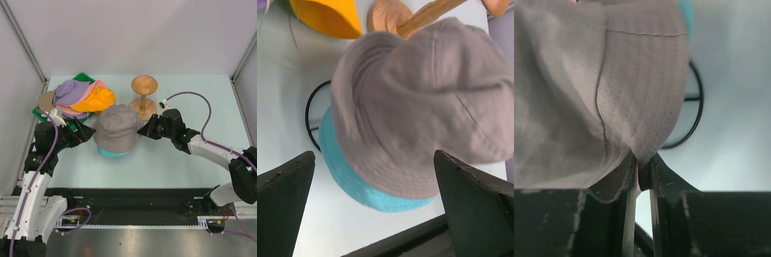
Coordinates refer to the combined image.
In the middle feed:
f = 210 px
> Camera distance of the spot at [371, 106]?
About 20 cm.
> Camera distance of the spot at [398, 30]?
About 45 cm.
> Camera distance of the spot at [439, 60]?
About 17 cm.
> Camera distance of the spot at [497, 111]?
About 17 cm.
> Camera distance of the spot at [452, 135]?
About 17 cm.
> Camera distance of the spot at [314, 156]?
About 15 cm.
